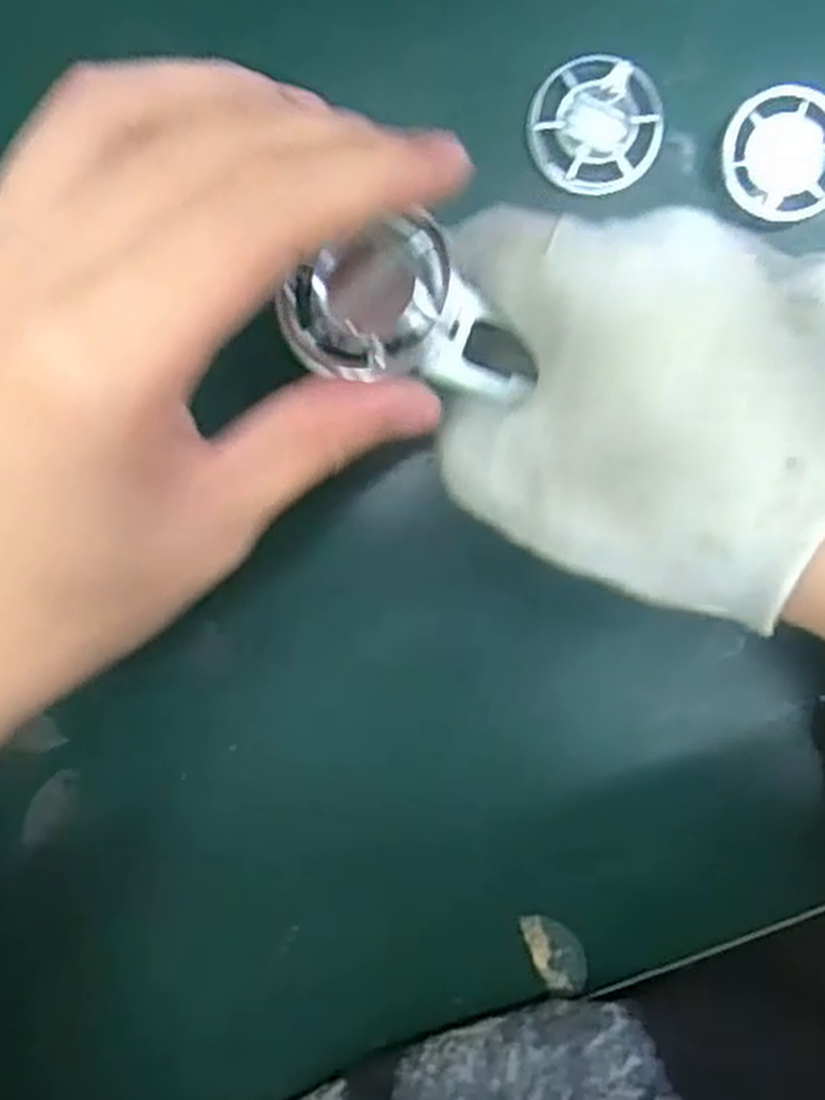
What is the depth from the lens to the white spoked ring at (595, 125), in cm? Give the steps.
Edges: (596, 53), (595, 197)
Real size parallel to the image plane ≈ 4.3 cm
Apparent size = √((596 - 595)² + (197 - 53)²) = 144 px
Focal length ≈ 1030 px
Depth = focal length × real size / apparent size = 1030 × 4.3 / 144 = 30.8 cm
